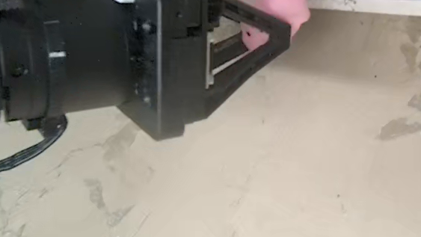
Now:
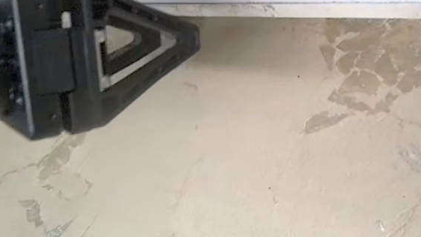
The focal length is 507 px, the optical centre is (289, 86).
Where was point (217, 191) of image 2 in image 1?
[281, 193]
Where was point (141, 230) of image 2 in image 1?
[201, 225]
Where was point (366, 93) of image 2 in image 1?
out of view
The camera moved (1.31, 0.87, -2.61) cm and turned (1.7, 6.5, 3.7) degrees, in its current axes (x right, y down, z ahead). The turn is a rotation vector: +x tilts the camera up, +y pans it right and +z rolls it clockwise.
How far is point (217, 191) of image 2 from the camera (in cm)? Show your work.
Same point in image 1: (281, 193)
Lens distortion: small, but non-square pixels can throw off triangulation
Estimated depth ≈ 38.1 cm
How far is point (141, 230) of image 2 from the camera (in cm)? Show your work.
Same point in image 1: (201, 225)
Lens distortion: small, but non-square pixels can throw off triangulation
Estimated depth ≈ 39.3 cm
